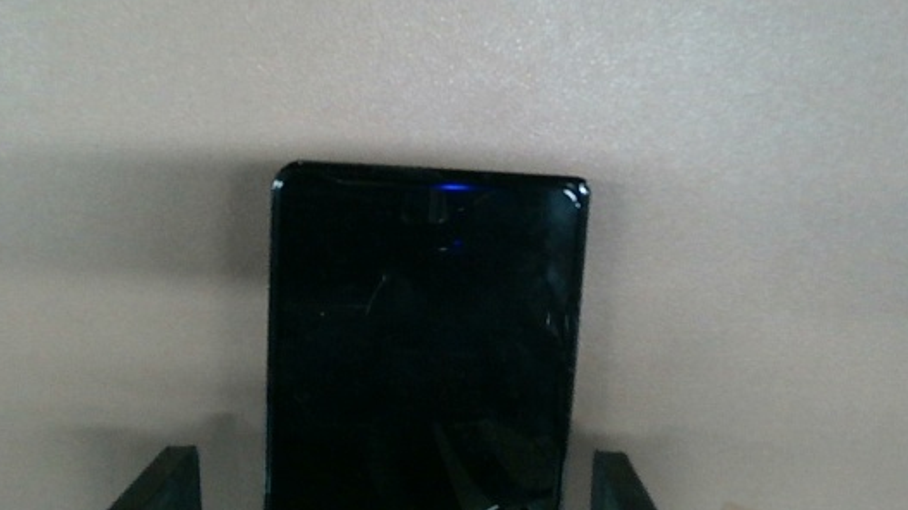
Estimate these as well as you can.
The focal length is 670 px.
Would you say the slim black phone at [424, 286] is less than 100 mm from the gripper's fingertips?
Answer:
yes
